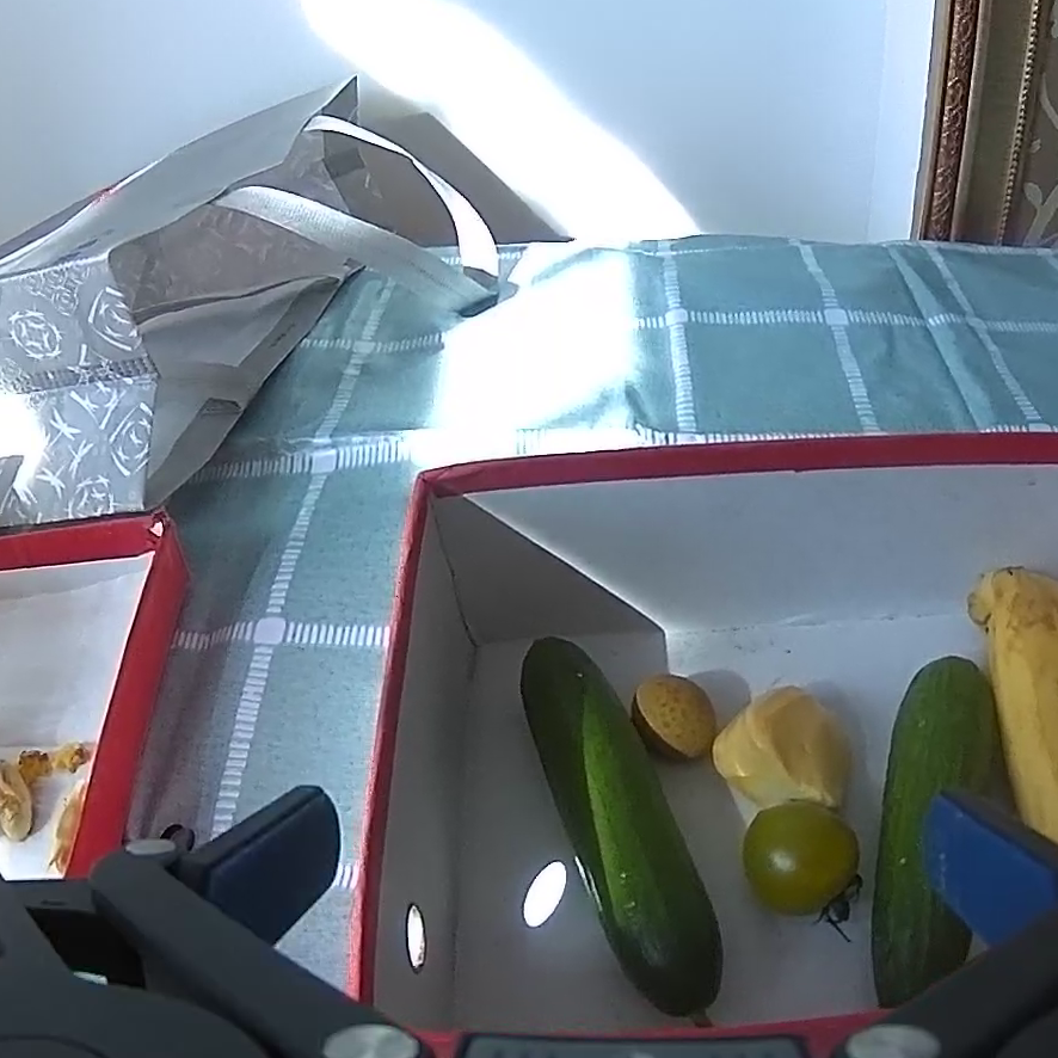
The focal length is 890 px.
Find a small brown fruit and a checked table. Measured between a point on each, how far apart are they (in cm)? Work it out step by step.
Small brown fruit: at (671, 717), depth ≈ 29.3 cm
Checked table: at (961, 346), depth ≈ 46.4 cm
Offset in the image plane ≈ 24.5 cm
Depth offset = 46.4 − 29.3 = 17.1 cm
Total distance = √(offset in the image plane² + depth offset²) = √(24.5² + 17.1²) = 29.9 cm
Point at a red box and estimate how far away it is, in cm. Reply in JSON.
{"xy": [830, 460], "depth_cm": 28.5}
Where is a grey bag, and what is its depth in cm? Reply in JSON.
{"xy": [100, 346], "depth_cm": 34.3}
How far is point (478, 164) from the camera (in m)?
0.66
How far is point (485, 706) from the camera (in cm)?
32.5
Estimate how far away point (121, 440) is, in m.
0.36
